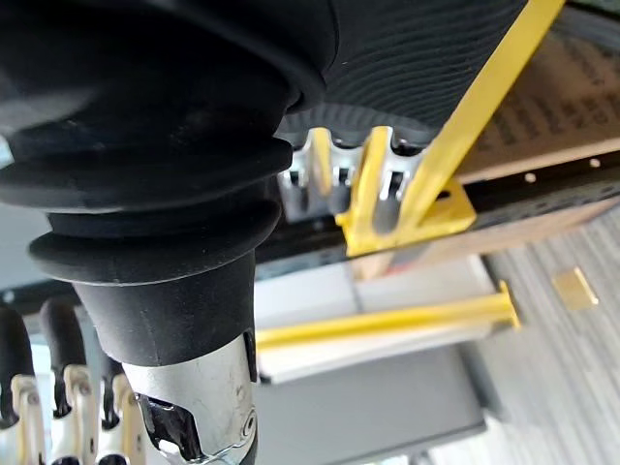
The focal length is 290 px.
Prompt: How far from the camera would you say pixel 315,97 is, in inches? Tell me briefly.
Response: Looking through the camera, pixel 315,97 is about 2.5 inches away.

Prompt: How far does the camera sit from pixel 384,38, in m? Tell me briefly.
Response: The z-distance from the camera to pixel 384,38 is 0.060 meters.

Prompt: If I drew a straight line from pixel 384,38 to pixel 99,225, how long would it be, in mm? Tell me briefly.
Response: The estimated distance from pixel 99,225 to pixel 384,38 is 67 millimeters.

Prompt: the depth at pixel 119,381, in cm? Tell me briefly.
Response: From where the picture was taken, pixel 119,381 is about 15.6 centimeters away.

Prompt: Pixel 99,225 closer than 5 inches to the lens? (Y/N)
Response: Y

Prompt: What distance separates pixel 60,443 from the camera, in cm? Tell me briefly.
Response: Pixel 60,443 has a depth from the camera of 13.7 centimeters.

